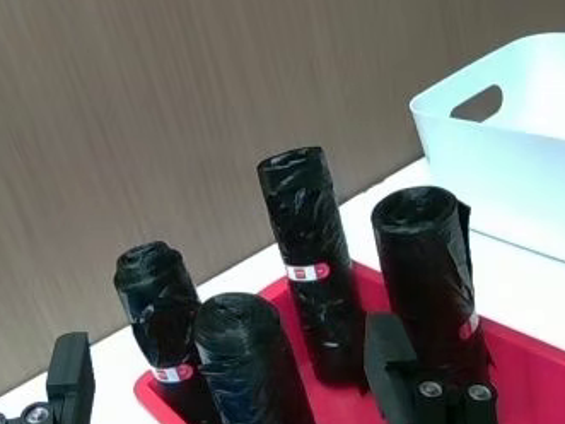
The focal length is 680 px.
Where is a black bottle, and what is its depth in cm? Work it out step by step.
Pixel: (294, 176)
Edge pixels: (287, 151), (349, 382)
Size in the image = √((349 − 287)² + (382 − 151)²) = 239 px
Physical size ≈ 15.9 cm
Distance = focal length × physical size ÷ size in the image = 680 × 15.9 ÷ 239 = 45.2 cm
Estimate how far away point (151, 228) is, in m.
0.601
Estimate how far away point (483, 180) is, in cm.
53.4
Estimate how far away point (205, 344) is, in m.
0.296
